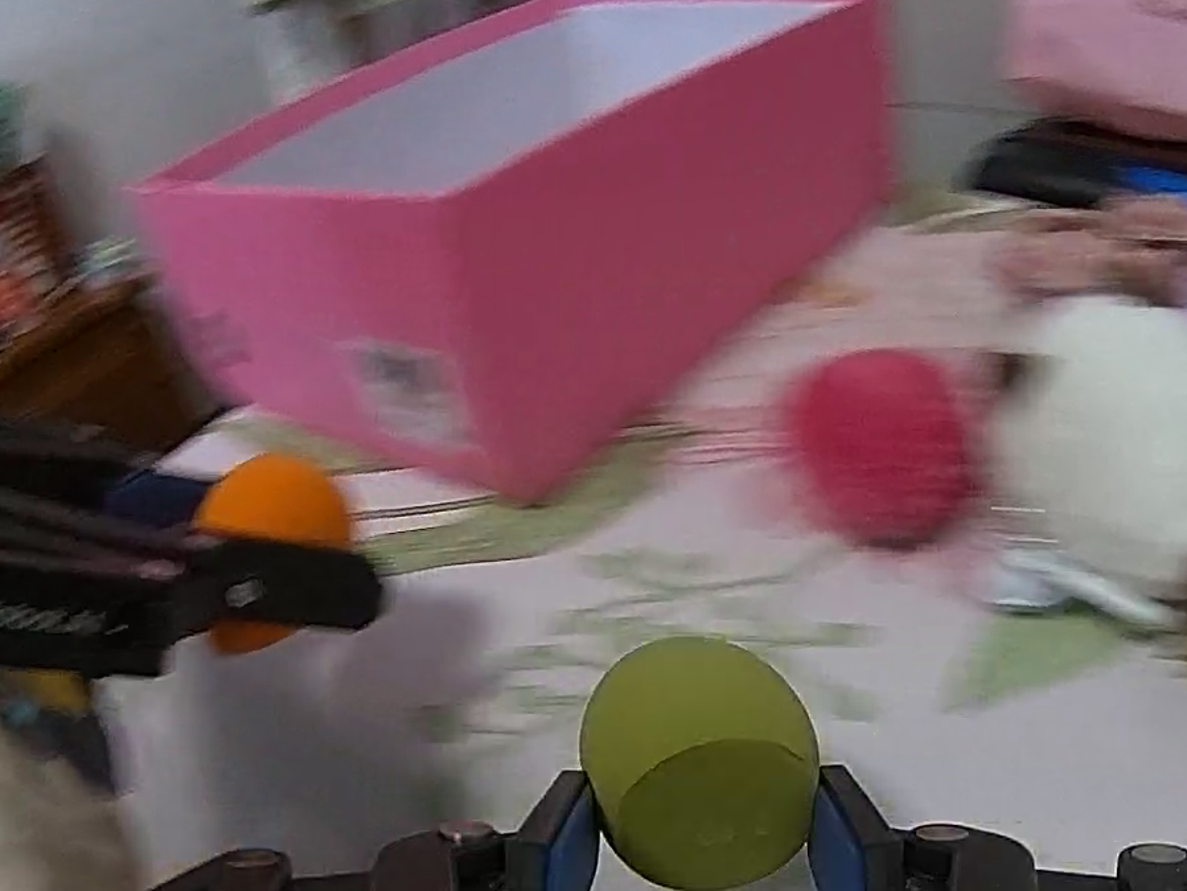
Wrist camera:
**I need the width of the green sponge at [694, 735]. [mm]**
About 31 millimetres.

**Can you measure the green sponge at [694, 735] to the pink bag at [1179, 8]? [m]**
About 0.901 metres.

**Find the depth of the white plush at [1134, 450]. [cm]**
21.8 centimetres.

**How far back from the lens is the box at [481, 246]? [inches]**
Its depth is about 10.0 inches.

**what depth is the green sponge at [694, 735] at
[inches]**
5.0 inches or so.

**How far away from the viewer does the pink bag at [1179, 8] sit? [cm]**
Depth: 70.7 centimetres.

